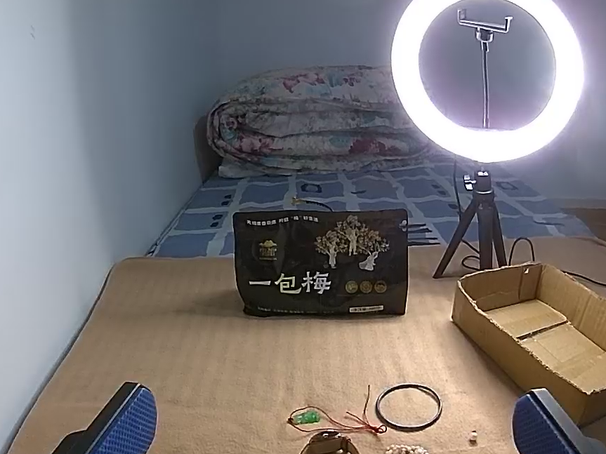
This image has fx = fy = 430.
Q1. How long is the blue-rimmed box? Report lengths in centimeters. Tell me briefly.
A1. I don't see any blue-rimmed box in this image.

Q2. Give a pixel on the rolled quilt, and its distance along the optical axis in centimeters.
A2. <315, 119>, 123.5 cm

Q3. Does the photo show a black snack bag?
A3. yes

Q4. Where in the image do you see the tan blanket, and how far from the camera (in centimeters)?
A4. <217, 358>, 51.4 cm

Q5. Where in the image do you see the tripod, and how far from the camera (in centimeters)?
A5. <484, 208>, 57.6 cm

